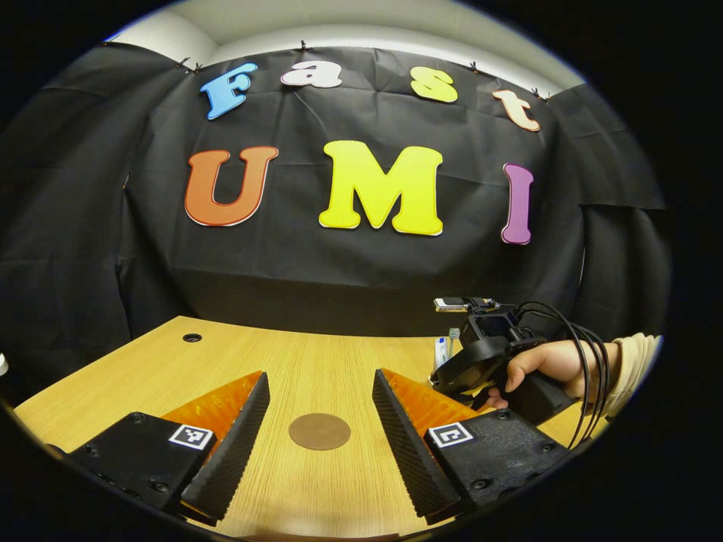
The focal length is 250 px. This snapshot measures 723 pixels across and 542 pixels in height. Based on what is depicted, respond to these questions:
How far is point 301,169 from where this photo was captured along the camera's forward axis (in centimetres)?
58.5

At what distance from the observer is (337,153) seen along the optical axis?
588mm

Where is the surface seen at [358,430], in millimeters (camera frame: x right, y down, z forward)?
(6, 263, 279)

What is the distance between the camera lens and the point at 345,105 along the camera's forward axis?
0.577 meters

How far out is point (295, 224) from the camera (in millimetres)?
595

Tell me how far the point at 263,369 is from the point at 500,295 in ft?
2.287

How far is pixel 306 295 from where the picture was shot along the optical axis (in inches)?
24.19

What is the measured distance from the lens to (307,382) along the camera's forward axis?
396 mm

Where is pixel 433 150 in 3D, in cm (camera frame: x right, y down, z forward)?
(22.6, -39.9, 61.1)

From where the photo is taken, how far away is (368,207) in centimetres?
61.0

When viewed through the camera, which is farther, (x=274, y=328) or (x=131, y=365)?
(x=274, y=328)

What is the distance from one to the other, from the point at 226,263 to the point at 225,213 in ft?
0.517

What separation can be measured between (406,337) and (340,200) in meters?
0.466

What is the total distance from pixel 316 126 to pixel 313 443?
81.9 cm

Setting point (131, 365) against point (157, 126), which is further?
point (157, 126)

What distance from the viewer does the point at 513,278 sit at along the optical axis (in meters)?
0.668

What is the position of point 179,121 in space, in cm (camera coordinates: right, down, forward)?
(-56.1, -57.9, 46.7)

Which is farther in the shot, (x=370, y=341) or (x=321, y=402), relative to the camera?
(x=370, y=341)

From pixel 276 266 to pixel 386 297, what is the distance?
30.5 centimetres

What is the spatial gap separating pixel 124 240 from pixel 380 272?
2.522 ft

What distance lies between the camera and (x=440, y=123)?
61.0 centimetres
